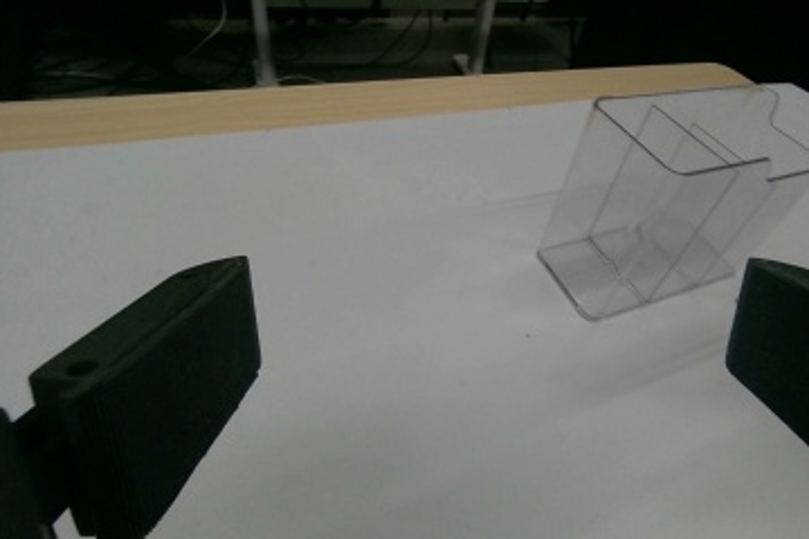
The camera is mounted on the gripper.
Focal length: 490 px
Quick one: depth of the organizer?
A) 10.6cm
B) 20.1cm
B
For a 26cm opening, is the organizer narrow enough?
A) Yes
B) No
A
